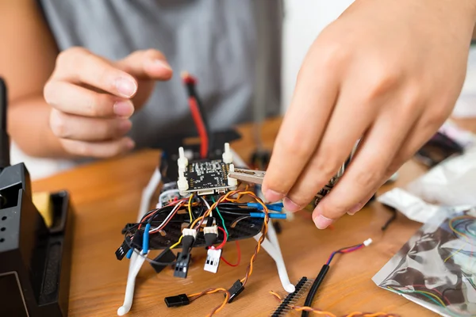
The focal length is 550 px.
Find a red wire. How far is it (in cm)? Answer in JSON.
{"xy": [199, 126], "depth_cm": 45.1}
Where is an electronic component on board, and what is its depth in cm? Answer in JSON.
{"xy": [205, 174], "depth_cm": 34.2}
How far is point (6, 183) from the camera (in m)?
0.341
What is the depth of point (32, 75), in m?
0.504
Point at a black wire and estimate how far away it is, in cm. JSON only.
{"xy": [201, 113], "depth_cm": 45.1}
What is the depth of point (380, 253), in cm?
36.0
